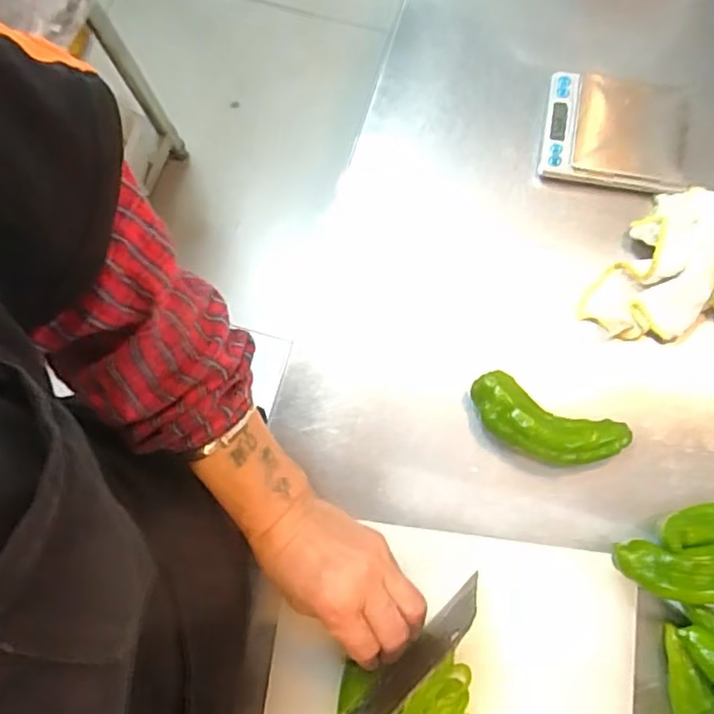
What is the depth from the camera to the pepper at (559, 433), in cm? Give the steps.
Edge pixels: (470, 388), (620, 452)
Actual size parallel to the image plane ≈ 12.8 cm
Size in pixels = √((620 − 470)² + (452 − 388)²) = 163 px
Focal length ≈ 650 px
Distance = focal length × actual size / size in pixels = 650 × 12.8 / 163 = 51.0 cm
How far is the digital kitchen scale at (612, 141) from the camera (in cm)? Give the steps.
Edge pixels: (542, 133), (687, 133)
Actual size parallel to the image plane ≈ 12.9 cm
Size in pixels = 687 − 542 = 145 px
Distance = focal length × actual size / size in pixels = 650 × 12.9 / 145 = 57.8 cm
